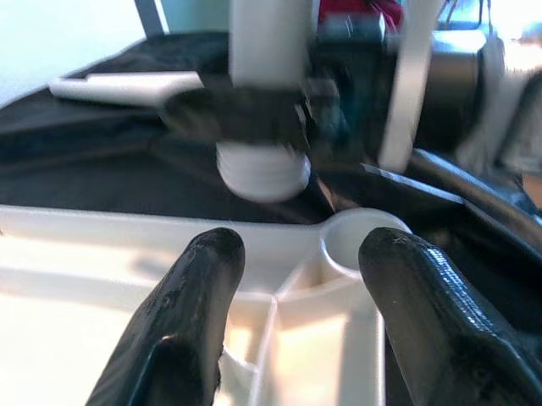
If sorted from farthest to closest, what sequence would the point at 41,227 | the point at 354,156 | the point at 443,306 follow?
1. the point at 41,227
2. the point at 354,156
3. the point at 443,306

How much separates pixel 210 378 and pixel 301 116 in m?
0.099

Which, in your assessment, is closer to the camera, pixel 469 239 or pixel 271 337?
pixel 271 337

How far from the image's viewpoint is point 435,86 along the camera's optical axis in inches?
5.19

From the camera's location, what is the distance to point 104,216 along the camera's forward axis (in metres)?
0.234

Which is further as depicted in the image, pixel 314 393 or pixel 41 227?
pixel 41 227

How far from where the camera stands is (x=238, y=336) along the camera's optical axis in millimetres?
187

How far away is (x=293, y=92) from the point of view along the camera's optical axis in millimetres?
136

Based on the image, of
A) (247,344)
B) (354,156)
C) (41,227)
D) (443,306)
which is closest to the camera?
(443,306)

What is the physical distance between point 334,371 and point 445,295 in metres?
0.122

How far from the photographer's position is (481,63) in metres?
0.128

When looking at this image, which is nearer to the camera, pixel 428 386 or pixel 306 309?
pixel 428 386

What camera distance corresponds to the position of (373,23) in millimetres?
134

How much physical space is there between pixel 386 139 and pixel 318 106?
2.9 cm

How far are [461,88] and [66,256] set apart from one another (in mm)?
256

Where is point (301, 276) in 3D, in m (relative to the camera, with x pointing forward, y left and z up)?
(0.199, -0.016, -0.043)

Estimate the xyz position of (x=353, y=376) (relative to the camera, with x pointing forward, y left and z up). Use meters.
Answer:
(0.164, -0.038, -0.084)

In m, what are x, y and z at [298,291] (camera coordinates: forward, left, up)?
(0.193, -0.014, -0.050)

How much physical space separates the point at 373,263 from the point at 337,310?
9.7 centimetres

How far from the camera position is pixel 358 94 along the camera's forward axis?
0.132m

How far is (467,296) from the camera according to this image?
0.209 feet

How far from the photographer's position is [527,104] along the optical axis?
0.412 ft
